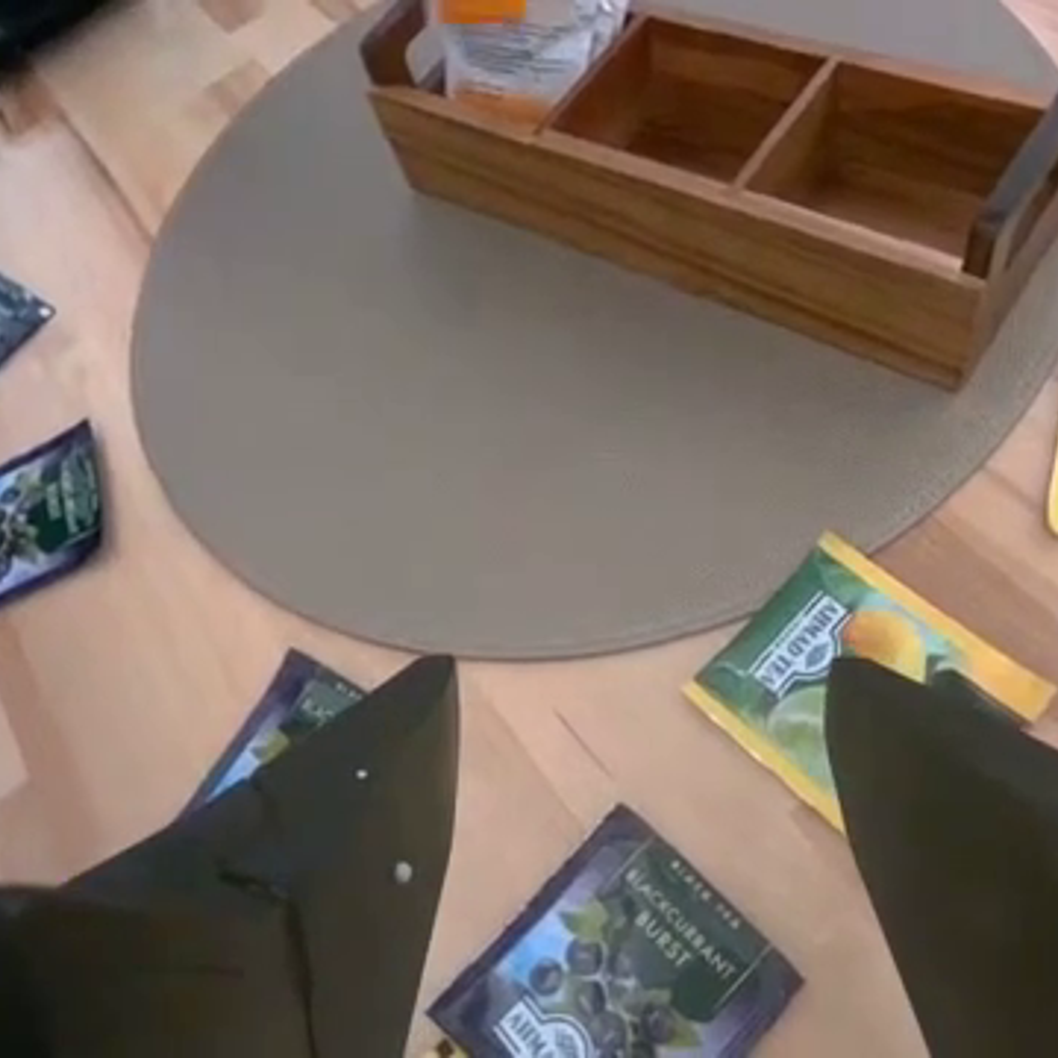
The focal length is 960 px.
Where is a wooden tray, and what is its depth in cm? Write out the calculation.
Position in the image: (830, 186)
Edge pixels: (387, 137), (1056, 234)
Span in pixels = √((1056 - 387)² + (234 - 137)²) = 676 px
Real span ≈ 24.5 cm
Depth = focal length × real span / span in pixels = 960 × 24.5 / 676 = 34.8 cm
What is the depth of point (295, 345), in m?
0.378
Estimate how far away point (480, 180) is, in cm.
36.6
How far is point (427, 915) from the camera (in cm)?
9.0
